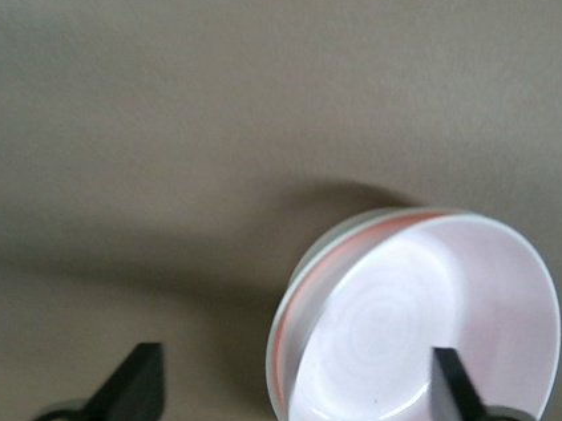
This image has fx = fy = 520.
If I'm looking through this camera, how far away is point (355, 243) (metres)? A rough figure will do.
0.20 m
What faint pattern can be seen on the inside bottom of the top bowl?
Faint concentric rings
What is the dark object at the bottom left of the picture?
It is one of the gripper's black fingers.
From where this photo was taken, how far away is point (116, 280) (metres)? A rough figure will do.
0.23 m
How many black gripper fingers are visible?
There are two black gripper fingers visible.
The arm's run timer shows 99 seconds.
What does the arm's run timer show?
99 seconds
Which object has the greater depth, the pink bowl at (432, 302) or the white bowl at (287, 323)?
the pink bowl
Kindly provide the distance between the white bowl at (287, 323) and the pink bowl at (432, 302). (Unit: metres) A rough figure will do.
0.07 m
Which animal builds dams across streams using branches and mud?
The beaver
